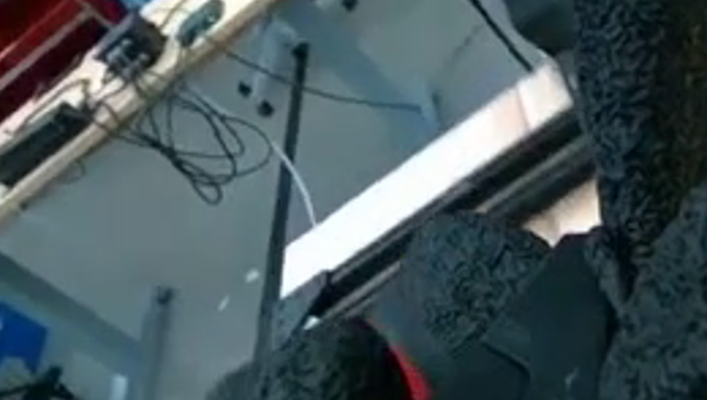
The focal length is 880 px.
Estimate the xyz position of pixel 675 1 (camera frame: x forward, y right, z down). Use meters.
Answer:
(0.093, 0.036, -0.022)

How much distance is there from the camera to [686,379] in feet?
0.194

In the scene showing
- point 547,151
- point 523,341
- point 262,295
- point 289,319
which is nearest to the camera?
point 523,341

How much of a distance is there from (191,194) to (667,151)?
3.806 metres

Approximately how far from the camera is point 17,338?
3.482 metres

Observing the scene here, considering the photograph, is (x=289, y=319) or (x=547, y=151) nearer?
(x=547, y=151)

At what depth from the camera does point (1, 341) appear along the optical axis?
341.9cm

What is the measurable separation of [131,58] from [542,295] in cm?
219.3

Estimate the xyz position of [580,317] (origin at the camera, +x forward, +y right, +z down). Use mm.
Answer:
(80, 21, 11)

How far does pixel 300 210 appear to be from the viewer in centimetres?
307.4

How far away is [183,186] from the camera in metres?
3.980

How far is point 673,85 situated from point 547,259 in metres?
0.025

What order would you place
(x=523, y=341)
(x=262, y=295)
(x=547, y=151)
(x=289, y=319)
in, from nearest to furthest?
(x=523, y=341)
(x=547, y=151)
(x=289, y=319)
(x=262, y=295)

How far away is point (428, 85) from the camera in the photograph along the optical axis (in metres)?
3.025

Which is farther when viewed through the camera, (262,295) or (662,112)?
(262,295)

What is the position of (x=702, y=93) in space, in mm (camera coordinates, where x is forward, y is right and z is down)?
(93, 39, -12)

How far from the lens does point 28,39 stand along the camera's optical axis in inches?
197.77

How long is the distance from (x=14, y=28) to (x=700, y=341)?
5.347 m

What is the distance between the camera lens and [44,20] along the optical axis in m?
4.987

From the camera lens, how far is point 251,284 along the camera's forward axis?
2.973 metres

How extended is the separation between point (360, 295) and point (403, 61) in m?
2.629

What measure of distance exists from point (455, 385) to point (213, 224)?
3.463 metres

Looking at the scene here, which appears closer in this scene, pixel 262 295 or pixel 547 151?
pixel 547 151
